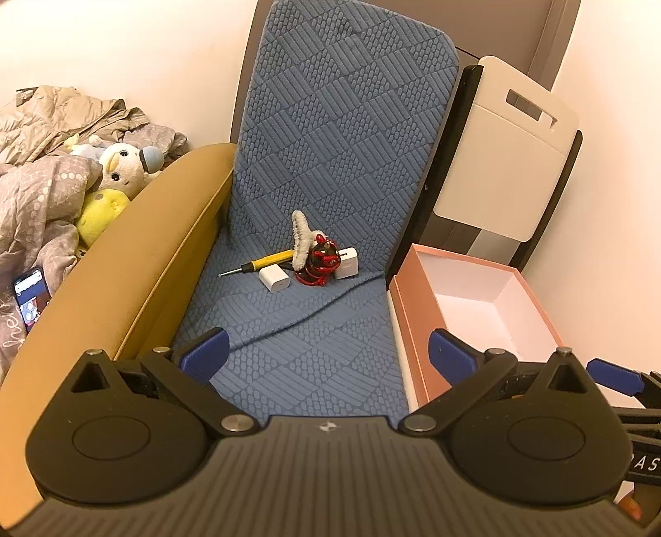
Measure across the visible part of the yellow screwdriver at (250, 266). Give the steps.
Physical size ≈ 15.6 cm
Opposite edges: (218, 276), (293, 254)
Apparent size = √((293 - 218)² + (276 - 254)²) = 78 px
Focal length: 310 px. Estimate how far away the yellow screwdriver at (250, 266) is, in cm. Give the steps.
Distance = focal length × physical size / apparent size = 310 × 15.6 / 78 = 62.0 cm
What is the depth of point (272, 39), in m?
0.472
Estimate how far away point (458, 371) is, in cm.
10.7
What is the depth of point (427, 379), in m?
0.416
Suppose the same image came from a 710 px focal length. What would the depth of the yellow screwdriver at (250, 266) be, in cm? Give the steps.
Distance = focal length × physical size / apparent size = 710 × 15.6 / 78 = 142.0 cm
